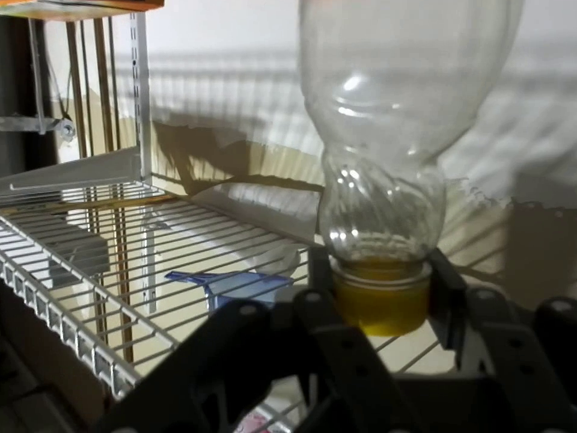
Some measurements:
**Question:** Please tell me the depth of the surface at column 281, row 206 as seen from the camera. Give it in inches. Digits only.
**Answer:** 23.1

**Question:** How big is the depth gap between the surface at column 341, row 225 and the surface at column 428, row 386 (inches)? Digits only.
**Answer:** 2.3

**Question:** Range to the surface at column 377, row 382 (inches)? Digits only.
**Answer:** 3.3

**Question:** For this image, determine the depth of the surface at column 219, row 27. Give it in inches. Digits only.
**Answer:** 25.2

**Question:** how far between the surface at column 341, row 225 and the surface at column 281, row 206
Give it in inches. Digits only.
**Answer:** 17.3

